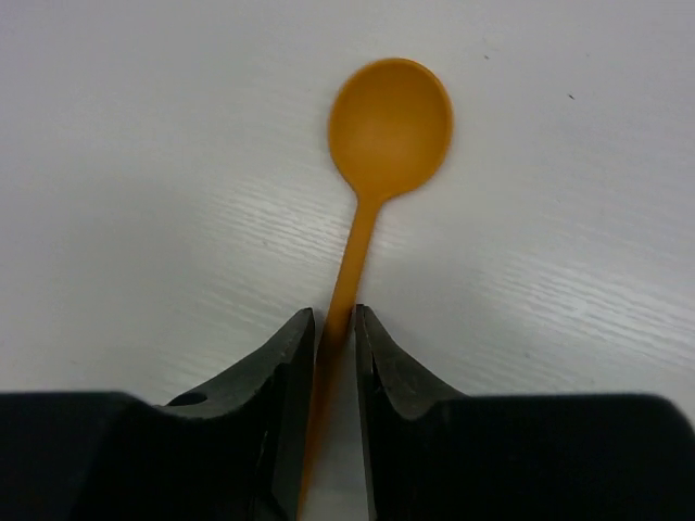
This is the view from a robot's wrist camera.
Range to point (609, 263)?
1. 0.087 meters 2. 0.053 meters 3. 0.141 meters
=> 3. 0.141 meters
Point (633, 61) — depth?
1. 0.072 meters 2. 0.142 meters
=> 2. 0.142 meters
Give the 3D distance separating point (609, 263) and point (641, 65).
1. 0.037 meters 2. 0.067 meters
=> 2. 0.067 meters
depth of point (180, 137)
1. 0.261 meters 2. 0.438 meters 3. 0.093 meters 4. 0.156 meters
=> 4. 0.156 meters
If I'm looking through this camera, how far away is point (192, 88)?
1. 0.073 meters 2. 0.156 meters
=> 2. 0.156 meters
